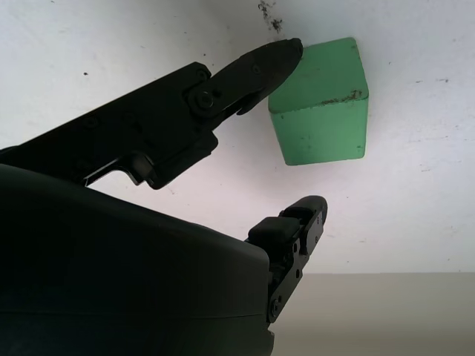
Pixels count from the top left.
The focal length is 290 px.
How wide is the green block where the fingers would close on it?
(A) 28mm
(B) 45mm
(C) 17mm
(D) 10mm

B

How long does the green block measure from end to end?
(A) 31mm
(B) 64mm

B

